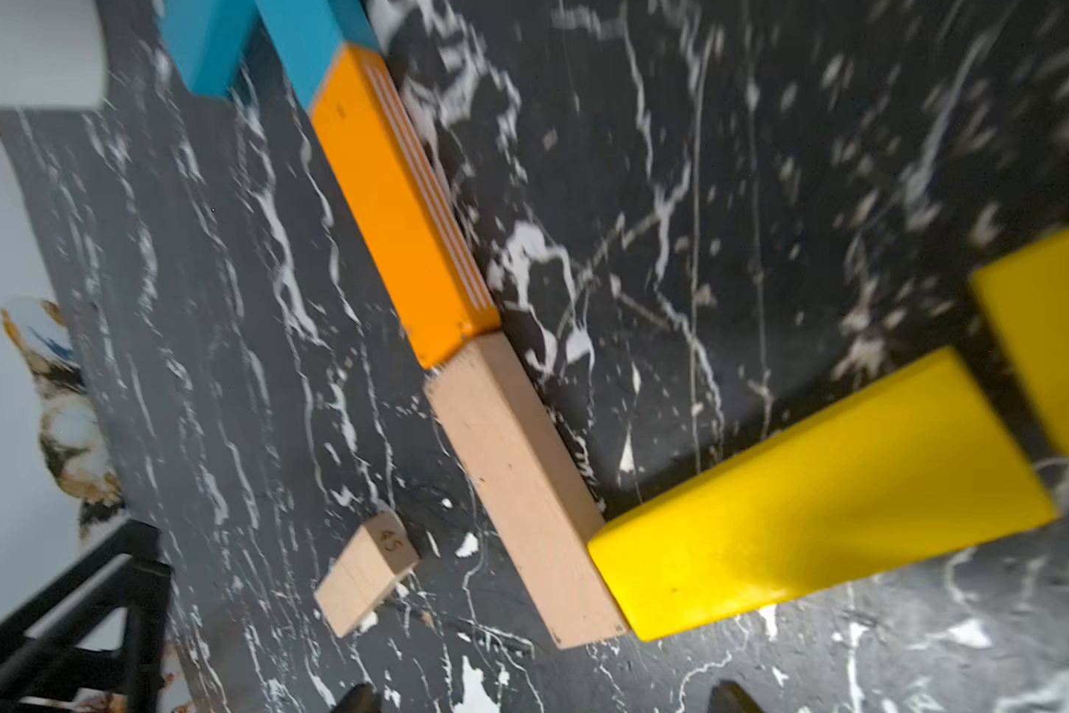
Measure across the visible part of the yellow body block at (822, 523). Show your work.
Physical size ~ 8.8 cm
Opposite edges: (630, 623), (1005, 430)
Size in pixels = sqrt((1005 - 630)**2 + (623 - 430)**2) = 422 px
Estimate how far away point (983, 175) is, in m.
0.085
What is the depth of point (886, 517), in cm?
9.2
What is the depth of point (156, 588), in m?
0.166
